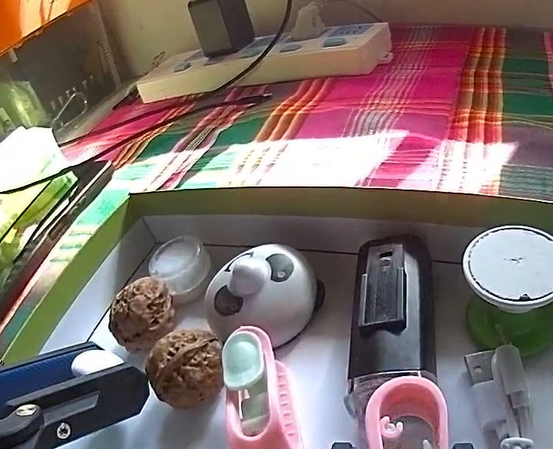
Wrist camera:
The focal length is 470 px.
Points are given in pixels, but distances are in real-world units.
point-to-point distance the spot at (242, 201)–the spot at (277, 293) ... 5 cm
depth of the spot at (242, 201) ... 21 cm
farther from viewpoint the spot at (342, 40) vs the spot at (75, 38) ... the spot at (75, 38)
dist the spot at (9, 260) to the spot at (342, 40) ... 32 cm
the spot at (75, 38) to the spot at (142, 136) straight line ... 25 cm
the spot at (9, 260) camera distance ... 35 cm
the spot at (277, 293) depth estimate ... 17 cm
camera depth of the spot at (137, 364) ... 19 cm
